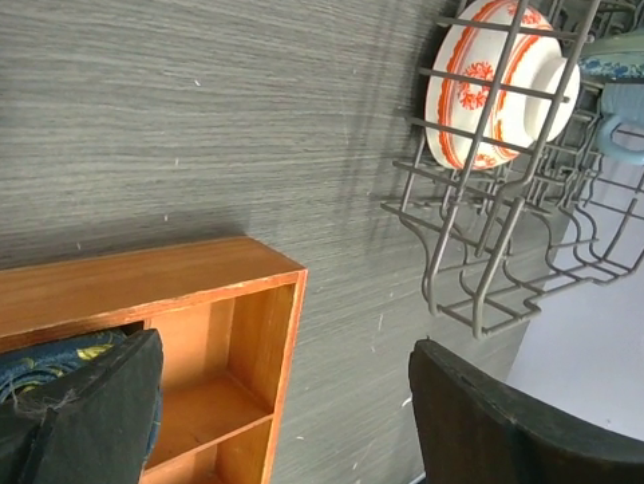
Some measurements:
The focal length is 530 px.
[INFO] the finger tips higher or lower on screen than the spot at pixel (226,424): Higher.
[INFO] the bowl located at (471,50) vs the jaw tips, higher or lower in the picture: Higher.
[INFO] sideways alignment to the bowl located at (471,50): Right: 109 mm.
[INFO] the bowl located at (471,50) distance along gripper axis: 223 mm.
